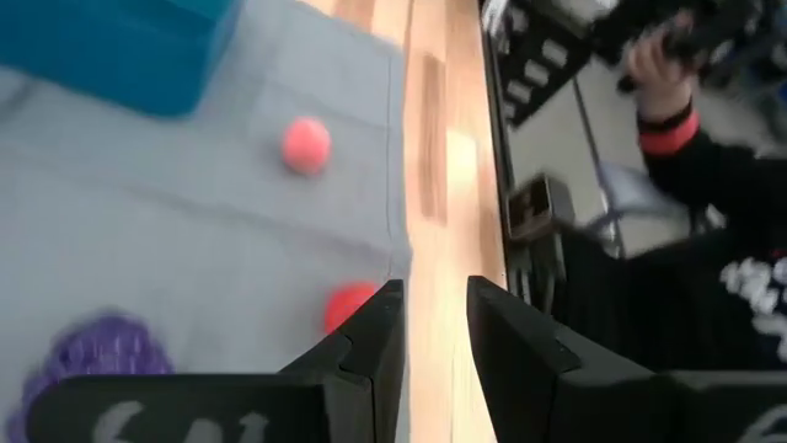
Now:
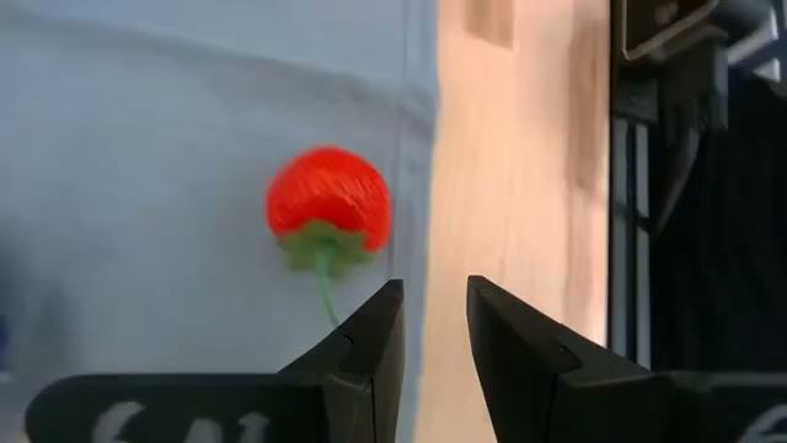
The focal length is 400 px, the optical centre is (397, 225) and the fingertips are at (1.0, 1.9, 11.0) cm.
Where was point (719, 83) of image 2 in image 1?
[559, 256]
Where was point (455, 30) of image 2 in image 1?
[415, 215]
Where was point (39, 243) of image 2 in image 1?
[173, 330]
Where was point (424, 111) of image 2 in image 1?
[404, 262]
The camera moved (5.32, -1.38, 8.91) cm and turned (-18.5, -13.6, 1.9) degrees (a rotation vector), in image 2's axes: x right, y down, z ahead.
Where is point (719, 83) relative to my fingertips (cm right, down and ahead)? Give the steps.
Match in image 1: (559, 256)
Lens distortion: small, but the parallax is too slight for a reliable depth
Depth by eye ≈ 15.6 cm
Right of the camera ≈ 12.8 cm
Down from the camera ≈ -5.6 cm
From the fingertips = (right, down, depth) - fingertips = (12.8, -5.6, 15.6) - (1.0, 1.9, 11.0) = (11.8, -7.5, 4.6) cm
Between the fingers? no
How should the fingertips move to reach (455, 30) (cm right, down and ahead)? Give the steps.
Match in image 1: (415, 215)
Lens distortion: small
With the camera's turn undone = (415, 215) rotated by (18.5, 13.6, -1.9) degrees = (516, 74)
Shift in x = 516 - 455 = 61 px
Pixels from centre = 516 - 397 = 119 px
Depth = (focal length * move right - pixels from centre * move ahead) / shift = (400 * 5.32 - 119 * 8.91) / 61 = (2128 - 1060.29) / 61 = 1067.71 / 61 = 17.5 cm
Right of the camera = (x - centre x) * depth / focal length = (455 - 397) * 17.5 / 400 = 2.5 cm
Down from the camera = (y - centre y) * depth / focal length = (30 - 225) * 17.5 / 400 = -8.5 cm
From the fingertips = (right, down, depth) - fingertips = (2.5, -8.5, 17.5) - (1.0, 1.9, 11.0) = (1.5, -10.4, 6.5) cm
Between the fingers? no
